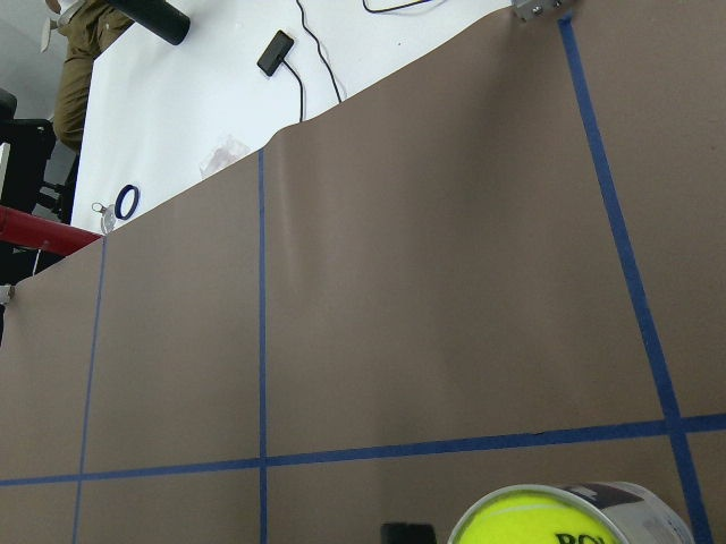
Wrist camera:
Is the spot at (619, 391) more distant from the camera than 70 cm? (Y/N)
=> N.
In terms of distance to the camera, which is greater: the spot at (294, 391) or the spot at (33, 508)? Reply in plain English.
=> Between the spot at (294, 391) and the spot at (33, 508), the one lying at greater depth is the spot at (33, 508).
is the spot at (330, 127) closer than 100 cm to the camera
(Y/N)
=> Y.
What's the z-distance of the spot at (44, 351) from the camera? A rough figure will do. Reply in plain English.
=> The distance between the lens and the spot at (44, 351) is 96 cm.
Work out how far the spot at (720, 79) is from the camera's viewpoint. A rough figure will do. Reply in plain English.
=> The distance from the camera to the spot at (720, 79) is 38 cm.
Give an estimate of the distance between the spot at (720, 79) and the spot at (330, 127). A rough figure will do. Reply in plain English.
=> Going straight from the spot at (720, 79) to the spot at (330, 127) covers 39 cm.
Quick check: how far is the spot at (631, 479) from the spot at (33, 508)? A rough figure will do. Reply in plain English.
=> The direct distance between the spot at (631, 479) and the spot at (33, 508) works out to 92 cm.
